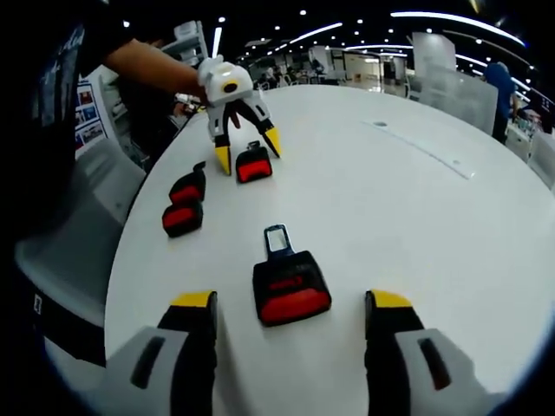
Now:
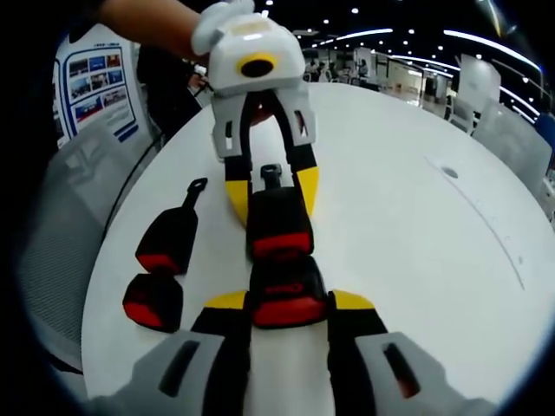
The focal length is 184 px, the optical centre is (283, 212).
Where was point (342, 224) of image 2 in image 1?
[296, 159]
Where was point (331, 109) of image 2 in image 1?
[288, 106]
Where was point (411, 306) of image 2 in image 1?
[347, 184]
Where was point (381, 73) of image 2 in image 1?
[339, 67]
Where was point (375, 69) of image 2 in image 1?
[332, 64]
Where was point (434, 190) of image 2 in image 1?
[365, 135]
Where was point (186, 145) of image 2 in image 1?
[178, 152]
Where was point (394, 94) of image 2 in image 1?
[354, 85]
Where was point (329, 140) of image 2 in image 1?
[285, 125]
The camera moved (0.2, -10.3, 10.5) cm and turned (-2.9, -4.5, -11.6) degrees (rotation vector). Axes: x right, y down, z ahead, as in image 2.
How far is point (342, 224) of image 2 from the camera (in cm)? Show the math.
Same point in image 1: (296, 159)
Lens distortion: small
Corrected for the turn = (296, 159) rotated by (2.9, 4.5, 11.6) degrees = (323, 153)
Disparity in y = 153 - 224 = -71 px
Pixels from centre = 153 - 212 = -59 px
Depth = (focal length * move down - pixels from centre * move ahead) / disparity = (184 * (-10.3) - (-59) * 10.5) / (-71) = (-1895.2 - (-619.5)) / (-71) = -1275.7 / (-71) = 18.0 cm
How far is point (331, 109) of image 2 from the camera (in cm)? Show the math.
Same point in image 1: (288, 106)
Lens distortion: too large to triangulate
Depth ≈ 50.5 cm
